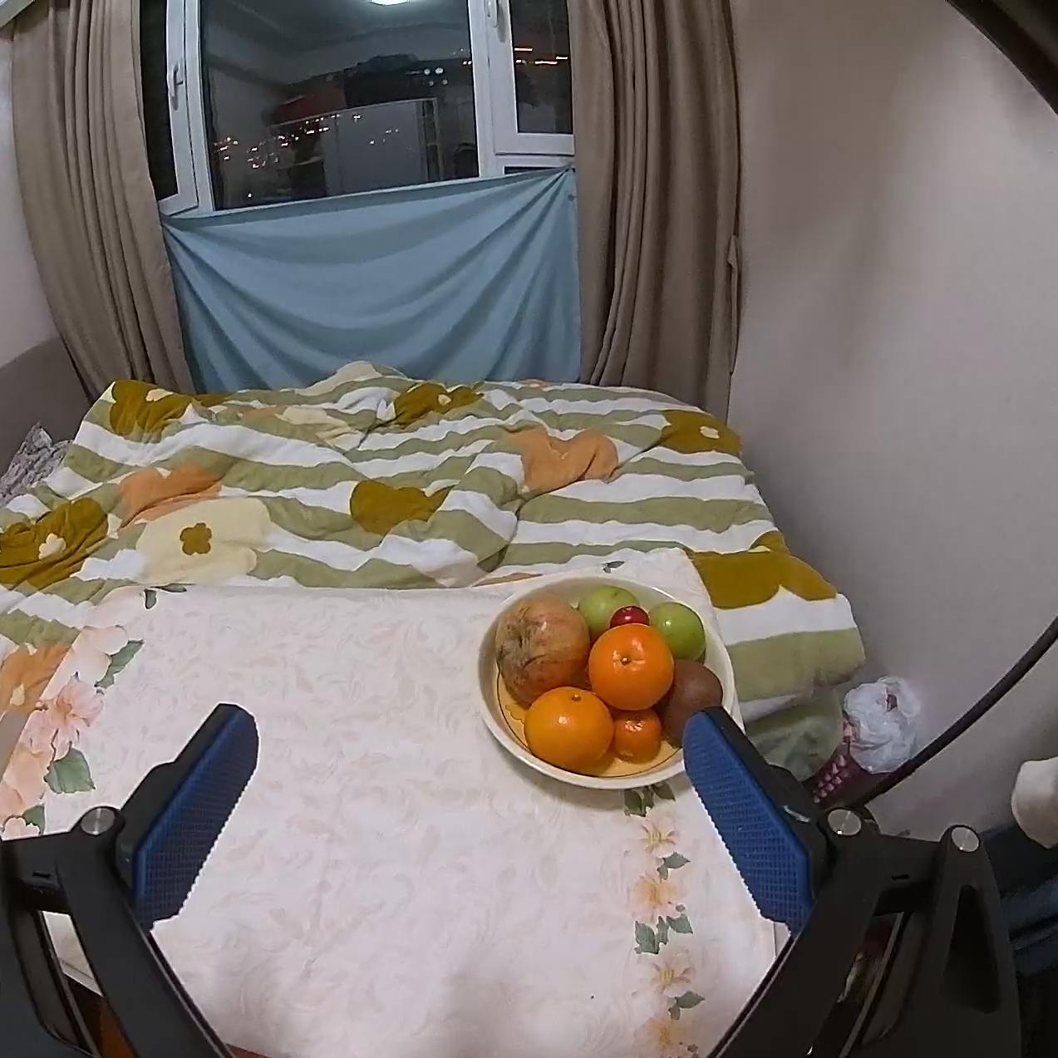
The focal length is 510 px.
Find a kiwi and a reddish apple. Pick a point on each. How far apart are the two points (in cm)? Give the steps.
Kiwi: at (692, 691), depth: about 31.5 cm
Reddish apple: at (541, 647), depth: about 33.7 cm
Gap across the image: about 10.7 cm
Depth gap = 33.7 - 31.5 = 2.2 cm
Total distance = sqrt(gap across the image^2 + depth gap^2) = sqrt(10.7^2 + 2.2^2) = 10.9 cm
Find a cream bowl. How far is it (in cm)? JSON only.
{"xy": [497, 721], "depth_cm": 34.0}
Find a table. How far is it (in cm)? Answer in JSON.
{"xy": [383, 873], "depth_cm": 28.3}
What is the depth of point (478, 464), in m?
0.903
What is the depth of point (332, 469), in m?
0.956
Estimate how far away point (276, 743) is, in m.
0.360
